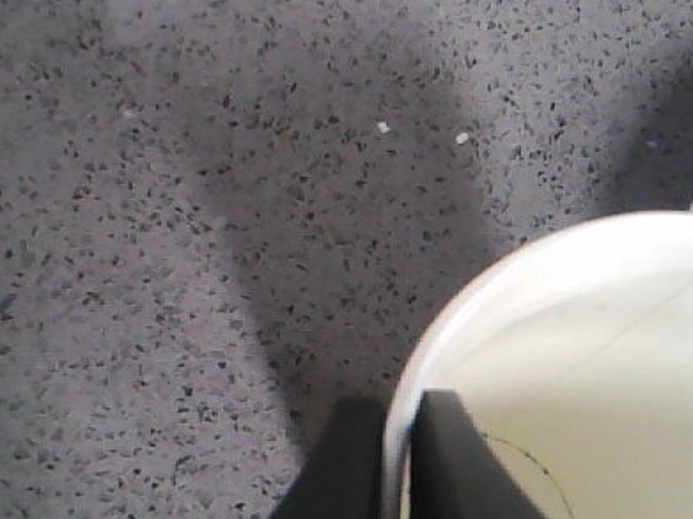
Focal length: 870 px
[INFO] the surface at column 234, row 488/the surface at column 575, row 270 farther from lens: The surface at column 234, row 488
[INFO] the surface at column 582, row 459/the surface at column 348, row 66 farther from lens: The surface at column 348, row 66
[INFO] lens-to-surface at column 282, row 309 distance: 9.3in
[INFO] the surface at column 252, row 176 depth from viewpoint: 9.4in
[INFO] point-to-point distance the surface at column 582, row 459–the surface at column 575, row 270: 2.1in
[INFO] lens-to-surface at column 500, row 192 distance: 9.7in
